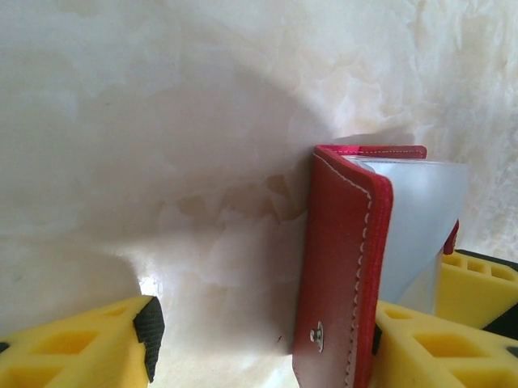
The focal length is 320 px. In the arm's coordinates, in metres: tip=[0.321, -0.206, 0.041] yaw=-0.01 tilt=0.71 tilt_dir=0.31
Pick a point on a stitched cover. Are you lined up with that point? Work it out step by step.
Stitched cover: pixel (336, 267)
Where the gripper would land, going straight down: (207, 277)
Error right in the image: about 0.024 m
Error up in the image: about 0.011 m
Image right, in the arm's axes = (cos(yaw), sin(yaw)) = (cos(-0.01), sin(-0.01)) = (1.000, -0.010)
Image up, in the arm's axes = (-sin(yaw), cos(yaw)) = (0.010, 1.000)
Move = error right * image right + error up * image up = 0.024 * (1.000, -0.010) + 0.011 * (0.010, 1.000) = (0.024, 0.011) m
Target = tip + move = (0.321, -0.206) + (0.024, 0.011) = (0.345, -0.195) m
Length of the move = sqrt(0.024^2 + 0.011^2) = 0.026 m
Lined up (within 0.02 m)? 0.026 >= 0.02, so no
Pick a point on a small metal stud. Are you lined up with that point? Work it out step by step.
Small metal stud: pixel (317, 333)
Where the gripper would land, going straight down: (207, 277)
Error right in the image: about 0.028 m
Error up in the image: about -0.020 m
Image right, in the arm's axes = (cos(yaw), sin(yaw)) = (cos(-0.01), sin(-0.01)) = (1.000, -0.010)
Image up, in the arm's axes = (-sin(yaw), cos(yaw)) = (0.010, 1.000)
Move = error right * image right + error up * image up = 0.028 * (1.000, -0.010) + (-0.020) * (0.010, 1.000) = (0.028, -0.020) m
Target = tip + move = (0.321, -0.206) + (0.028, -0.020) = (0.349, -0.226) m
Length of the move = sqrt(0.028^2 + (-0.020)^2) = 0.034 m
Lined up (within 0.02 m)? 0.034 >= 0.02, so no
